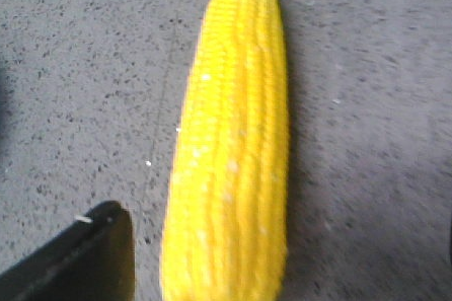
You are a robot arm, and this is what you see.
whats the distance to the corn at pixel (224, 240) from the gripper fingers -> roughly 3 inches
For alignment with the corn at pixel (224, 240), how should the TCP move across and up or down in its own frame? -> left 1 inch, then down 2 inches
